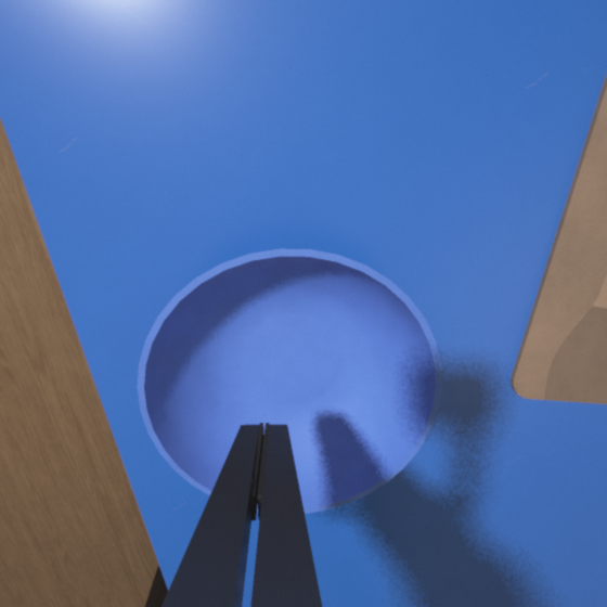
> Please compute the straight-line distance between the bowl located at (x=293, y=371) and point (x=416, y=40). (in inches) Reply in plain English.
My estimate is 6.7 inches.
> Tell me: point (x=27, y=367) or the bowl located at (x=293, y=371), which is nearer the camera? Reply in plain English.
Should be the bowl located at (x=293, y=371).
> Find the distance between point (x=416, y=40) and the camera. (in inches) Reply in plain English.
Somewhere near 6.6 inches.
